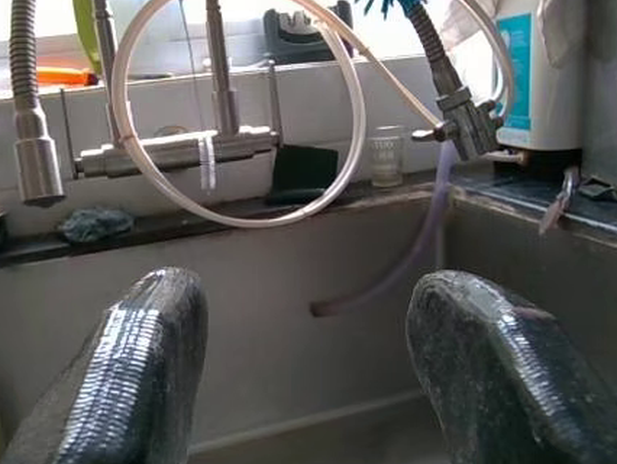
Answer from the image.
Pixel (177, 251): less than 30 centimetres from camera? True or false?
False.
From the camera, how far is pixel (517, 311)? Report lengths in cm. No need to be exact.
Around 8 centimetres.
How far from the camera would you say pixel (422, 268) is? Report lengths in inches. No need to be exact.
Around 24 inches.
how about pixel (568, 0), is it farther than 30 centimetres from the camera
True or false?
True.
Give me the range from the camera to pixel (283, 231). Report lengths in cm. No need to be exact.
Around 55 centimetres.
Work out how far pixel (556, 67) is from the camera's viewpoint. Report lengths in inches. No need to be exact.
Around 20 inches.
